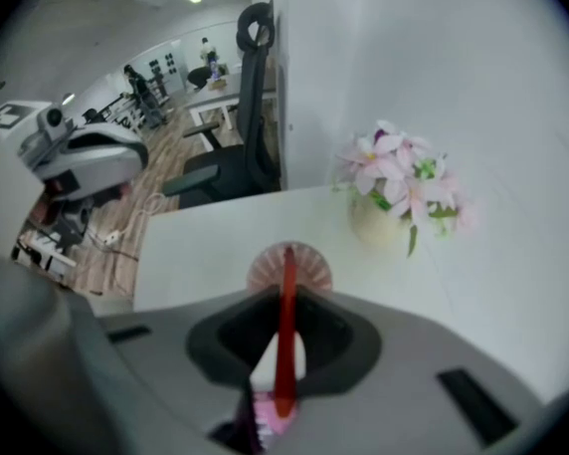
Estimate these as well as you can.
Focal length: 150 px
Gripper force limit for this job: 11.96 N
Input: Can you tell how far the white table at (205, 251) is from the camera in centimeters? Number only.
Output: 26.8
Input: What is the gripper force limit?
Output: The gripper force limit is 11.96 N.
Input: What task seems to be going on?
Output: Moving a held red object over a table
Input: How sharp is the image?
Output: Somewhat blurry
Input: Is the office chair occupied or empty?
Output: The office chair is empty.
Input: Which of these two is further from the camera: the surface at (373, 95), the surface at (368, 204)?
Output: surface at (373, 95)
